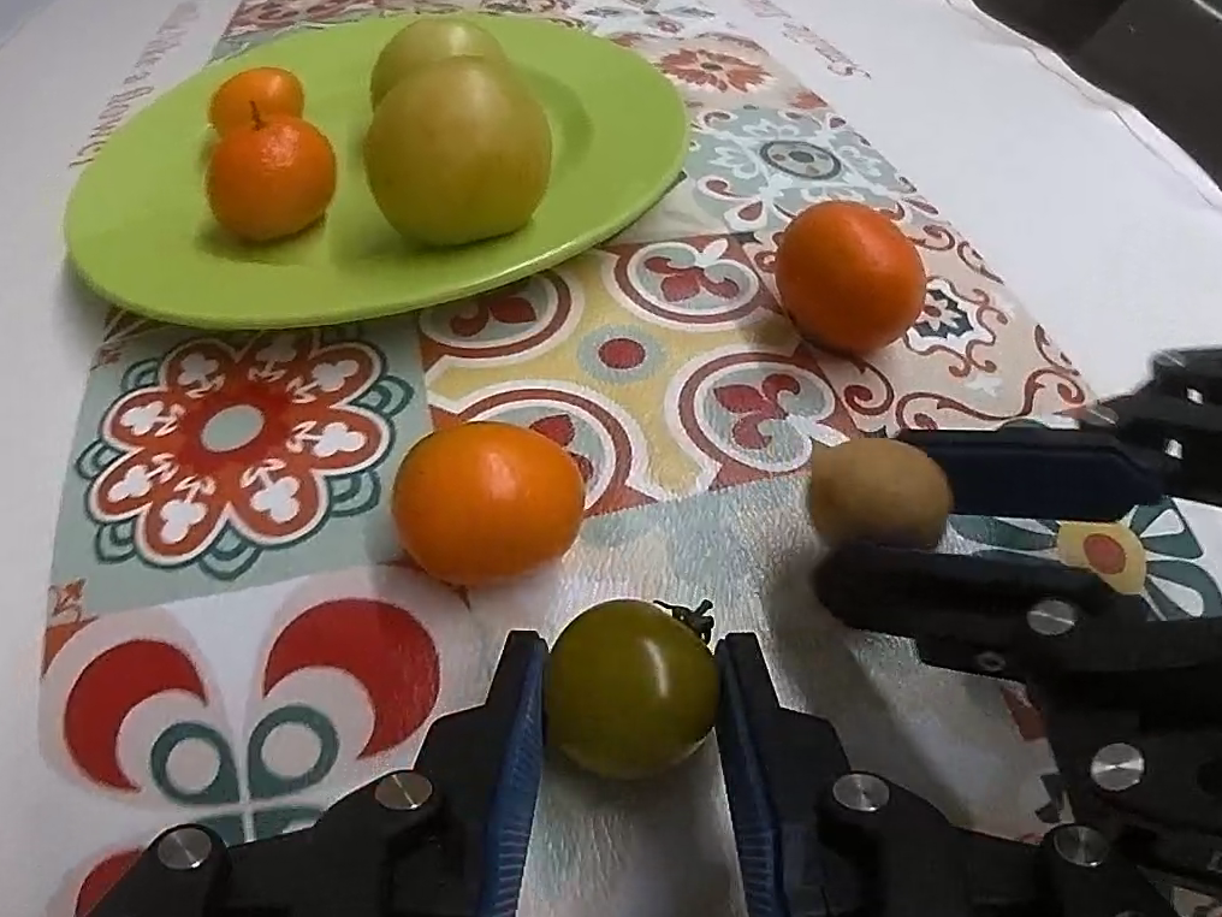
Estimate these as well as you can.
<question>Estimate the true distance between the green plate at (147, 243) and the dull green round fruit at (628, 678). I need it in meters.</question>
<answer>0.191 m</answer>
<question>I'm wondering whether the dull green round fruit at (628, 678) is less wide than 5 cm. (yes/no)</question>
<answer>yes</answer>
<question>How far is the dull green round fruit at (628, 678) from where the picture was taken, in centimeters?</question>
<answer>10.3 cm</answer>
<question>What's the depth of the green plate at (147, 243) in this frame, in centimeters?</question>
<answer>18.1 cm</answer>
